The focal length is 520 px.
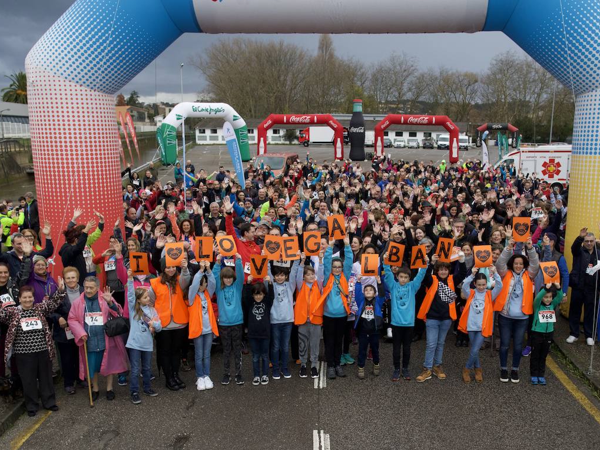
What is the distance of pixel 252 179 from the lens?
60.4 feet

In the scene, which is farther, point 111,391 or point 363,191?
point 363,191

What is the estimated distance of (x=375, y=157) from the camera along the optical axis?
2586 cm

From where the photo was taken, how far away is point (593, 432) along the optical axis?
5.45 meters

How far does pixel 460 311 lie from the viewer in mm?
7937

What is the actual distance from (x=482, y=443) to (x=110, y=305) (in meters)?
4.39

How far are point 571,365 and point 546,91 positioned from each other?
229ft

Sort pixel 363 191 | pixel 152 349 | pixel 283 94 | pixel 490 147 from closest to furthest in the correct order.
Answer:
1. pixel 152 349
2. pixel 363 191
3. pixel 490 147
4. pixel 283 94

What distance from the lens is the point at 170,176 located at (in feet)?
102

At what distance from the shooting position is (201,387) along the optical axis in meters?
6.49

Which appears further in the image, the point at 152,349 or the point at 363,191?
the point at 363,191

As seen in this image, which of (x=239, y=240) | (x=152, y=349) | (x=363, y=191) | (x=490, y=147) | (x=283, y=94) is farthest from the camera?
(x=283, y=94)

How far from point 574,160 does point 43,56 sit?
907 centimetres

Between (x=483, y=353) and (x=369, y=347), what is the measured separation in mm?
1642

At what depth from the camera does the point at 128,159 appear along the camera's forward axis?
139ft

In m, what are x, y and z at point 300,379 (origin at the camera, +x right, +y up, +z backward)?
(0.01, -2.03, -6.79)

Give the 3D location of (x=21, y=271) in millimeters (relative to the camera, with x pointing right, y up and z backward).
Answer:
(-3361, -559, -6284)

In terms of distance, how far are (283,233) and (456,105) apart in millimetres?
76892

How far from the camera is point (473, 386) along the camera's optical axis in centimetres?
651

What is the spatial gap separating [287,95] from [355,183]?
2350 inches

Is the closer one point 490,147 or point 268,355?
point 268,355

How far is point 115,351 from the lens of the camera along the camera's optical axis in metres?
6.21

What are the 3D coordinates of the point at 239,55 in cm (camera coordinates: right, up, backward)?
(-794, 2219, -6815)
